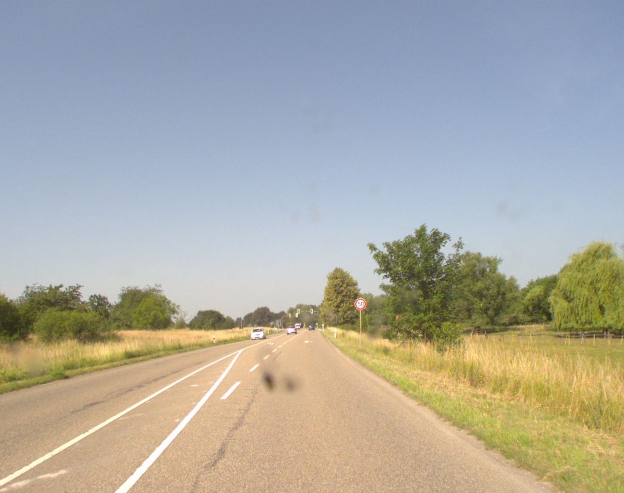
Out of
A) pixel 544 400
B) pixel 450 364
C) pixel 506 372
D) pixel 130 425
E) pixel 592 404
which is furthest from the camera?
pixel 450 364

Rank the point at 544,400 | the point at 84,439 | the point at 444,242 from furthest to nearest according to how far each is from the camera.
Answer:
the point at 444,242 → the point at 544,400 → the point at 84,439

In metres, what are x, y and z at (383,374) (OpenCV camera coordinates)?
(2.07, 3.70, 13.33)

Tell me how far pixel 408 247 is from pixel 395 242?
844 mm

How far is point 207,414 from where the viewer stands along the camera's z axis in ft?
25.4

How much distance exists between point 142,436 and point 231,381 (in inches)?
250

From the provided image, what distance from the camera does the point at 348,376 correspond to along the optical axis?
1365 cm

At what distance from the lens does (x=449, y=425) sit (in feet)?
22.5

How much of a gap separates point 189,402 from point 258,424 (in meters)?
2.85

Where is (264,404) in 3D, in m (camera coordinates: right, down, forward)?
(-0.94, 3.07, 8.78)

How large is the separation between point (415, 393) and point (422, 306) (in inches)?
528

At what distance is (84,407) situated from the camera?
871 cm

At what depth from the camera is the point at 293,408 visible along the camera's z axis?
8203mm

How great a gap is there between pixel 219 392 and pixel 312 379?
3.28 metres

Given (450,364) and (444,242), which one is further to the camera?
(444,242)

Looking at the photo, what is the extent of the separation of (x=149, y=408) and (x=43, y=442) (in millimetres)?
2655

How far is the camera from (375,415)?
757cm

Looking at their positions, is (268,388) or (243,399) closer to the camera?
(243,399)

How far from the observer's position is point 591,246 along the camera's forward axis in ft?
228

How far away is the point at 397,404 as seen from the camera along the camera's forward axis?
28.4 feet

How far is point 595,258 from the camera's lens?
226ft

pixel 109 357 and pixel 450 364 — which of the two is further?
pixel 109 357

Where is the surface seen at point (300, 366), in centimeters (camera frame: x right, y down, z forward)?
(-45, 449, 1724)
